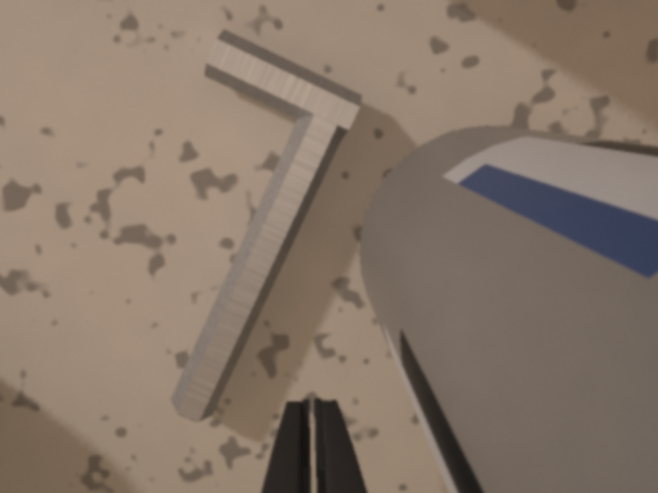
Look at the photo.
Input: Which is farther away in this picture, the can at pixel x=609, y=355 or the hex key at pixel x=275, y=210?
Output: The hex key.
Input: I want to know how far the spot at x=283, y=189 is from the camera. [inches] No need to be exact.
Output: 5 in.
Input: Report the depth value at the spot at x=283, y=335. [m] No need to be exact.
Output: 0.14 m.
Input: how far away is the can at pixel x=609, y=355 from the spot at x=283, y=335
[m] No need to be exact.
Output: 0.10 m.
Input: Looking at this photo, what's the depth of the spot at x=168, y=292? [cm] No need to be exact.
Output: 13 cm.
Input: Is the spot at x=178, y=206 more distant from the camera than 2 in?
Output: Yes.
